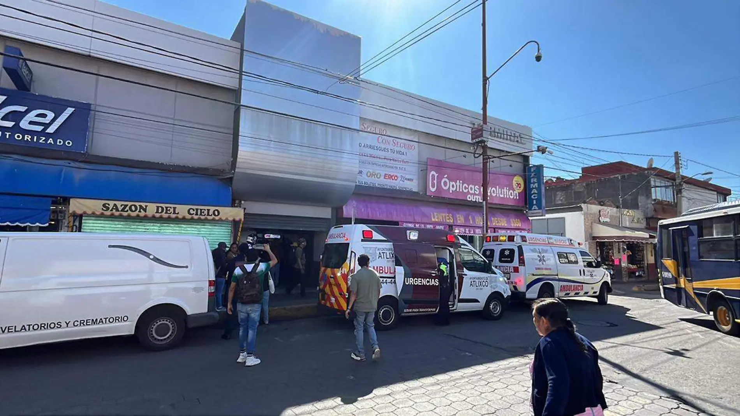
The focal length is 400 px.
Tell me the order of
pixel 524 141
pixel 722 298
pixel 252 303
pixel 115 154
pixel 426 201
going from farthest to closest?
1. pixel 524 141
2. pixel 426 201
3. pixel 115 154
4. pixel 722 298
5. pixel 252 303

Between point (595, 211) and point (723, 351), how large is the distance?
63.0 feet

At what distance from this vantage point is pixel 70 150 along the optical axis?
34.4 feet

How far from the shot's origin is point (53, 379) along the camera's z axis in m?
5.25

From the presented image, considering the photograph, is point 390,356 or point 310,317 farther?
point 310,317

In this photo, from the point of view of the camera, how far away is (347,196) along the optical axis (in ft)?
48.4

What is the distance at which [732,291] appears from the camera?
352 inches

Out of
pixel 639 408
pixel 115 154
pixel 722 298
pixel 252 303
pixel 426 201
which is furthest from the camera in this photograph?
pixel 426 201

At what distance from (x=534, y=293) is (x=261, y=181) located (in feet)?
30.5

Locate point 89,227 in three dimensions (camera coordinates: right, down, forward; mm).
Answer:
(-7476, 525, 10555)

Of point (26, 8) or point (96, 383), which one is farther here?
point (26, 8)

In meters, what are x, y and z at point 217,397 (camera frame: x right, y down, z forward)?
(-1.80, 2.24, 4.69)

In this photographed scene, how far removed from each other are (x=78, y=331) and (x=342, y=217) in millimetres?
9915

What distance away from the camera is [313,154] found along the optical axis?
1349 centimetres

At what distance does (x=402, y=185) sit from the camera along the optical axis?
16703mm

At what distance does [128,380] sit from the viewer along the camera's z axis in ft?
17.3

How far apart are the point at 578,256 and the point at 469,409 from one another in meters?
10.9

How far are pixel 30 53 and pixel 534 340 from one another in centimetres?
1442

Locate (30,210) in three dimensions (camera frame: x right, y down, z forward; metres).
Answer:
(-8.25, 0.07, 9.60)

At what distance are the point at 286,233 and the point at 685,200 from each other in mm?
33188

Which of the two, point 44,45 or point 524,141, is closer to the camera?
point 44,45

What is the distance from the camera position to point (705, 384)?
5645 millimetres

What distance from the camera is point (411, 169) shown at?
55.9 ft
